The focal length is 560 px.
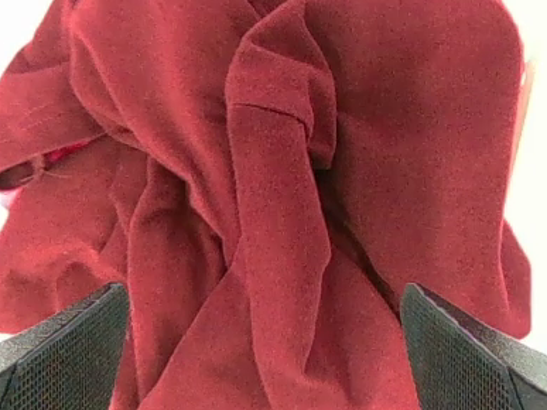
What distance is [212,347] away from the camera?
7.88 inches

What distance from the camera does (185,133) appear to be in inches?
8.23

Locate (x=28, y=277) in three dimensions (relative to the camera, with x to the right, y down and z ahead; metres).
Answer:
(-0.120, 0.036, 0.268)

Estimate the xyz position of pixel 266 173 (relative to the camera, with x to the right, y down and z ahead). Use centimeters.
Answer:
(-0.2, -1.0, 17.6)

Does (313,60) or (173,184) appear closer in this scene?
(313,60)

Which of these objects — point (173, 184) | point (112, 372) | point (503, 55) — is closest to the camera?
point (112, 372)

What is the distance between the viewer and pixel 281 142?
0.175 m

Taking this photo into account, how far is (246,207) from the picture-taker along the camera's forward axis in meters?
0.179

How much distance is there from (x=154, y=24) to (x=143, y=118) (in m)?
0.036

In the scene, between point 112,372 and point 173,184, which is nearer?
point 112,372

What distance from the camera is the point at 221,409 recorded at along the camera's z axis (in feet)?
0.670

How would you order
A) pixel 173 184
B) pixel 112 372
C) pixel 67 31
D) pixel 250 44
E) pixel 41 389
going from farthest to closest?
pixel 67 31 → pixel 173 184 → pixel 250 44 → pixel 112 372 → pixel 41 389

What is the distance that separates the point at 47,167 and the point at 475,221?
187 mm

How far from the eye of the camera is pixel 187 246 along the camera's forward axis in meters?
0.223

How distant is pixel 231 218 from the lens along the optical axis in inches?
8.12

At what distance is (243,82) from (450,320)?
0.098m

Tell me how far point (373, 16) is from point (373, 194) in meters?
0.063

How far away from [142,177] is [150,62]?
0.049 m

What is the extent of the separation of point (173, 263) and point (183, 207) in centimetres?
2.4

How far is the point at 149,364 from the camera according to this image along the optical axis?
0.213 metres

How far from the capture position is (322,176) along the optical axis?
217mm

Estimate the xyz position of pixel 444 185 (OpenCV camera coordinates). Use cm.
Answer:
(6.2, -0.7, 20.1)

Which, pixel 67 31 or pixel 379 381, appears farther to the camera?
pixel 67 31
